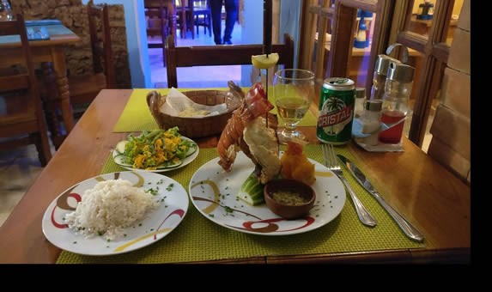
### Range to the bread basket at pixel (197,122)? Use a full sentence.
The depth of the bread basket at pixel (197,122) is 89.3cm.

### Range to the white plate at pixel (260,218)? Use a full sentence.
The depth of the white plate at pixel (260,218) is 65.8cm.

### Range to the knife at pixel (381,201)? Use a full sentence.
The depth of the knife at pixel (381,201) is 69.5cm.

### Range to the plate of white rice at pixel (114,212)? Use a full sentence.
The depth of the plate of white rice at pixel (114,212) is 63.6cm.

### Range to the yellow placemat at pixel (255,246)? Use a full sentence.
The depth of the yellow placemat at pixel (255,246) is 61.6cm.

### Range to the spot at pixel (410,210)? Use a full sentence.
The depth of the spot at pixel (410,210) is 68.1cm.

